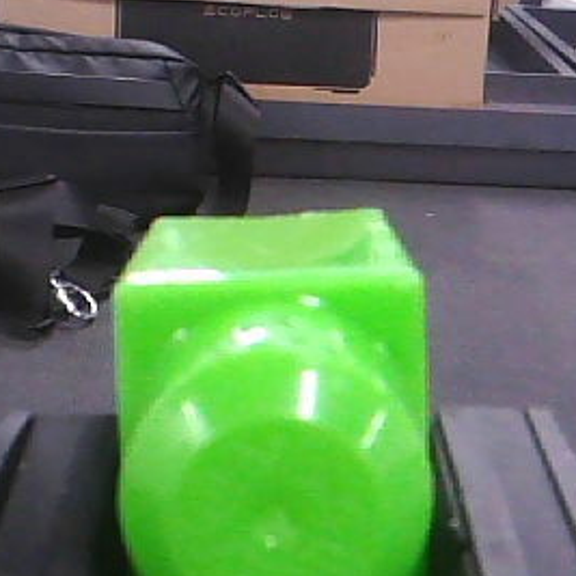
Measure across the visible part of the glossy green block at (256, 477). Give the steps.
Physical size ≈ 2.6 cm
Endpoints: (116, 481), (433, 474)
Size in the image = √((433 - 116)² + (481 - 474)²) = 317 px
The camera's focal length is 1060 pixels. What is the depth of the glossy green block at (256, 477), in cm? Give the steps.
Distance = focal length × physical size / size in the image = 1060 × 2.6 / 317 = 8.7 cm
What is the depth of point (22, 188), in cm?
72.7
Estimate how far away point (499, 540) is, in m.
0.085
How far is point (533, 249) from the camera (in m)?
0.873
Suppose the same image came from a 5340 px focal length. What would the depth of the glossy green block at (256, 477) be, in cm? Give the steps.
Distance = focal length × physical size / size in the image = 5340 × 2.6 / 317 = 43.8 cm
